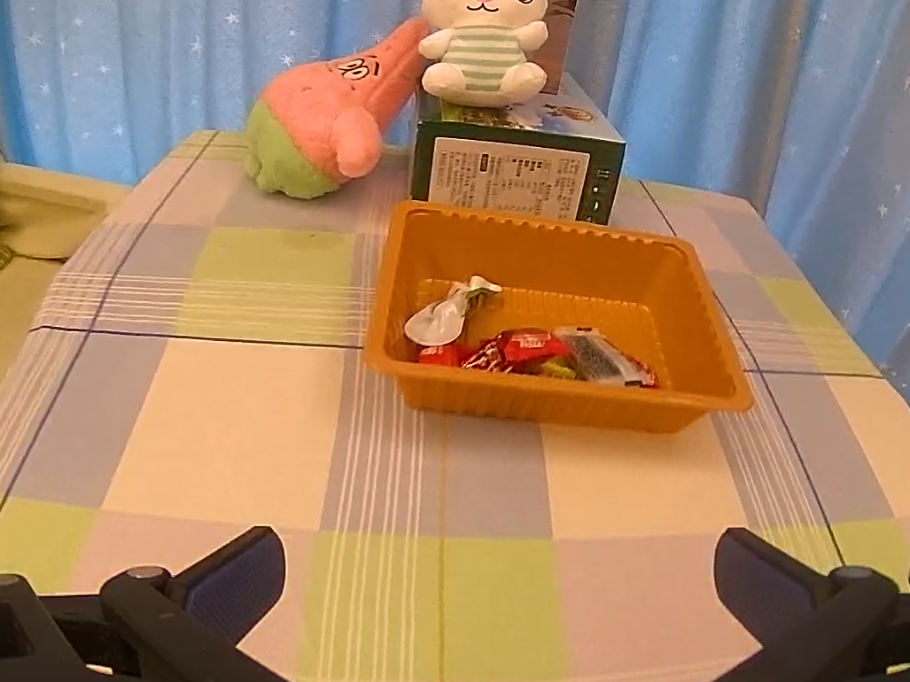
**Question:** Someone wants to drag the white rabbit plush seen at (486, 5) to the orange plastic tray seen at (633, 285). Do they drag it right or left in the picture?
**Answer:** right

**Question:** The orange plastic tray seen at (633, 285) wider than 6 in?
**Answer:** Yep.

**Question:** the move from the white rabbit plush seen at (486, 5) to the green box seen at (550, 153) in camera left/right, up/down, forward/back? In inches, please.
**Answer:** right: 2.4, down: 5.3, forward: 2.3

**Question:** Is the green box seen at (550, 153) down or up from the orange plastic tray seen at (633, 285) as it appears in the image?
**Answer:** up

